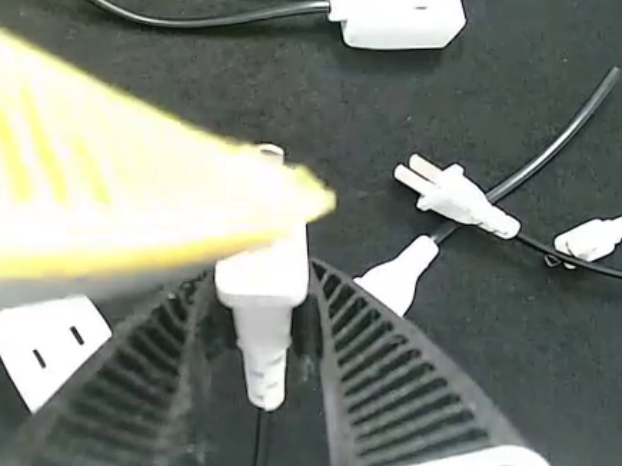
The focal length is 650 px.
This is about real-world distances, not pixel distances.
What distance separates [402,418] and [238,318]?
0.036 meters

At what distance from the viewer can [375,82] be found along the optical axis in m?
0.266

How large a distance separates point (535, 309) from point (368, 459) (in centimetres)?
19.6

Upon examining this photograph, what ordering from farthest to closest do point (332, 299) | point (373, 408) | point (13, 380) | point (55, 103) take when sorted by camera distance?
point (13, 380) → point (332, 299) → point (373, 408) → point (55, 103)

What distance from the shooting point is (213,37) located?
250mm

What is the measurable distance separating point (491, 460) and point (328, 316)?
39 millimetres

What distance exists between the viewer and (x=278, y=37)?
0.259 metres

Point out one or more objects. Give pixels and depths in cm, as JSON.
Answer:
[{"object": "white plug", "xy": [262, 325], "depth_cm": 11.6}]

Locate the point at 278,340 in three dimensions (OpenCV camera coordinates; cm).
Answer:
(-0.6, 2.0, 12.2)

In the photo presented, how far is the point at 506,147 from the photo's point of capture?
277 millimetres

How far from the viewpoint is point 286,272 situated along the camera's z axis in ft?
0.354

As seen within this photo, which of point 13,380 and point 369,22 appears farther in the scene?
point 369,22

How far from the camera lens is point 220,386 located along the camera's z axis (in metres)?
0.221

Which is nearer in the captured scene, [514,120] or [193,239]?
[193,239]

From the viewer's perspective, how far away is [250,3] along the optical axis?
0.849ft

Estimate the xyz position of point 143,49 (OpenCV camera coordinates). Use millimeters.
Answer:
(-63, -69, 241)

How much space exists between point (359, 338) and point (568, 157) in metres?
0.214

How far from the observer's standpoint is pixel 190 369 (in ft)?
0.327
